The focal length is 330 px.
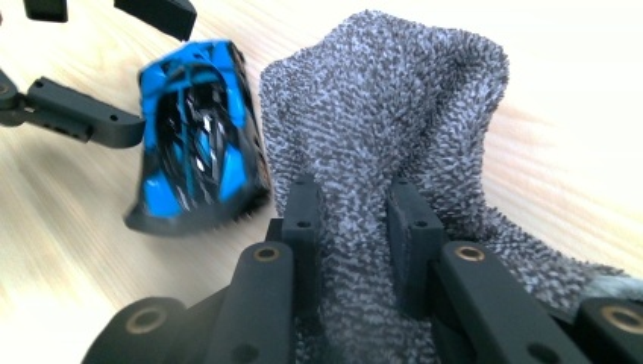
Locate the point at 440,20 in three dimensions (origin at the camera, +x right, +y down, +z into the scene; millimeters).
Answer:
(83, -112, 227)

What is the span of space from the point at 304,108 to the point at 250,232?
0.104 m

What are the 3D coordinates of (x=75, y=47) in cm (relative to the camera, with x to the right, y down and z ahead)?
(-21.1, -11.5, 28.0)

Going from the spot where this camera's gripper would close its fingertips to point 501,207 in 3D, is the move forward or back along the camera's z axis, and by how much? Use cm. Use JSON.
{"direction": "forward", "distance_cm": 5.2}

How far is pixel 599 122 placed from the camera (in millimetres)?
176

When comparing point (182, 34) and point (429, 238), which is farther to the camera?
point (182, 34)

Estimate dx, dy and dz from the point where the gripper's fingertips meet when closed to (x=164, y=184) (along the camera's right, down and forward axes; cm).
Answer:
(-8.9, -0.5, 5.6)

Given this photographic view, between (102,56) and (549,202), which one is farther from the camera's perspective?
(102,56)

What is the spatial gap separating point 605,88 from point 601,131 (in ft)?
0.098

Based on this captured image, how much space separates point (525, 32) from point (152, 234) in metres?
0.249

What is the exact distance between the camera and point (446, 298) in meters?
0.063

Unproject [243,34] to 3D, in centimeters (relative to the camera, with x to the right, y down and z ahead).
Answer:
(-6.0, -11.4, 25.4)

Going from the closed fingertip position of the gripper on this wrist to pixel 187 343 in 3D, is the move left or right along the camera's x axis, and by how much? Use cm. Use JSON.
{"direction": "left", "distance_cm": 3.0}

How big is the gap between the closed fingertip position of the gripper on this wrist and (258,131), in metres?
0.104

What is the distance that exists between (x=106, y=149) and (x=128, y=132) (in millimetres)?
102

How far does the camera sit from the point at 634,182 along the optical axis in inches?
6.28

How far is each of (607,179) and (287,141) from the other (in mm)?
166

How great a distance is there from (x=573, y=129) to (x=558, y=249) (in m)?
0.070

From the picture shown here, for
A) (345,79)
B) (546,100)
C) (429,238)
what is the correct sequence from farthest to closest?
1. (546,100)
2. (345,79)
3. (429,238)

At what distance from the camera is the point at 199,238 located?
0.183 metres

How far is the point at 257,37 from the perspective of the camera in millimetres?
250

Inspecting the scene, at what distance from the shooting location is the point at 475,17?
0.224 m

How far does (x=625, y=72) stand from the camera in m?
0.187

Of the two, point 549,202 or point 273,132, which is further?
point 549,202

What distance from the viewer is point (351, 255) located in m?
0.079

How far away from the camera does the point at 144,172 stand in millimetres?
174

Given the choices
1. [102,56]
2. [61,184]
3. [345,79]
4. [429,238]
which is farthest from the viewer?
[102,56]
